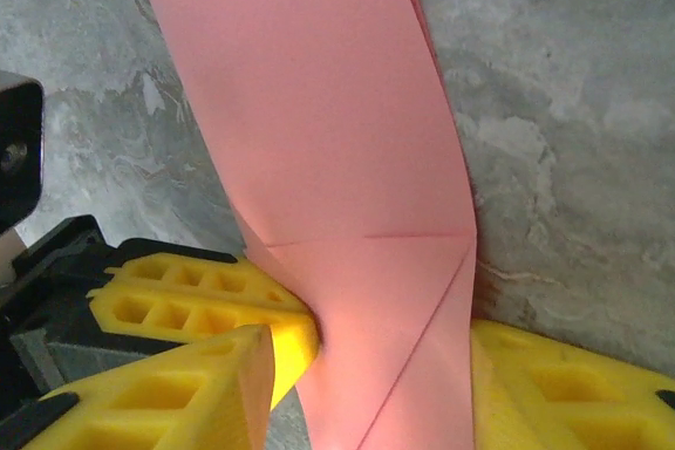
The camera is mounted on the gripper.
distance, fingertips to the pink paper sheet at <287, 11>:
3.1 in
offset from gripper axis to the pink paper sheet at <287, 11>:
0.7 in left / 2.3 in up
